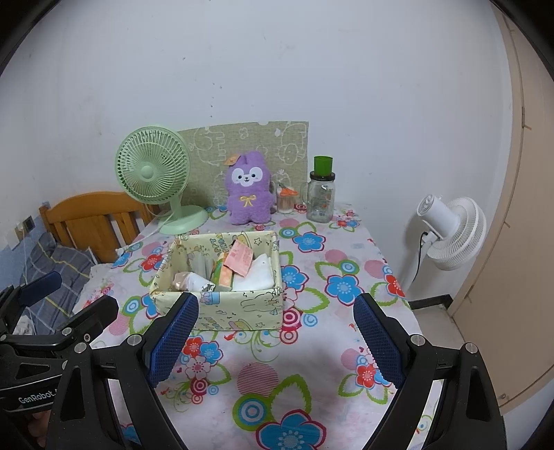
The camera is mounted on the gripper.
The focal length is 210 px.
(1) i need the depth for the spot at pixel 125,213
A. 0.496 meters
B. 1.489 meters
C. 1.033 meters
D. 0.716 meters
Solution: D
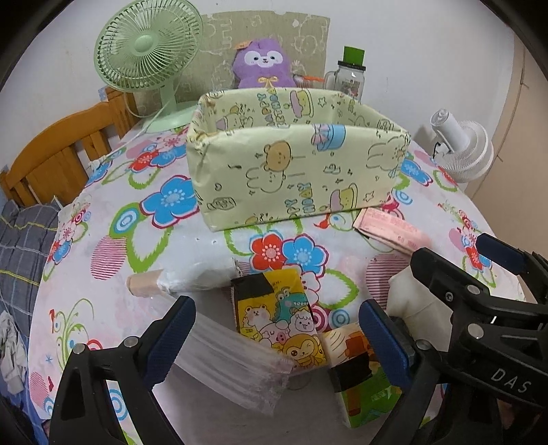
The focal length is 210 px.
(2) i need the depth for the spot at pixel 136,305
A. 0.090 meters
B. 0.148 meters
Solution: B
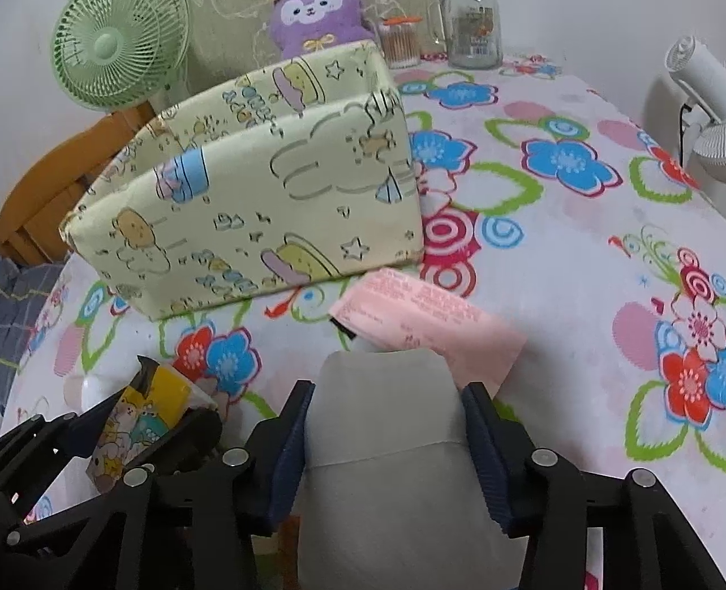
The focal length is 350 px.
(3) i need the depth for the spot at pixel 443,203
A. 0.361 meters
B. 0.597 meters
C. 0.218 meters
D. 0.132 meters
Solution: C
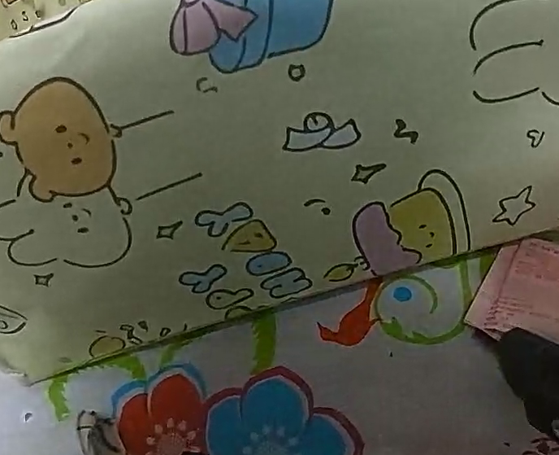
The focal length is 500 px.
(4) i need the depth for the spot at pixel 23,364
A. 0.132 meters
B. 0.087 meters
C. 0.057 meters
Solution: A
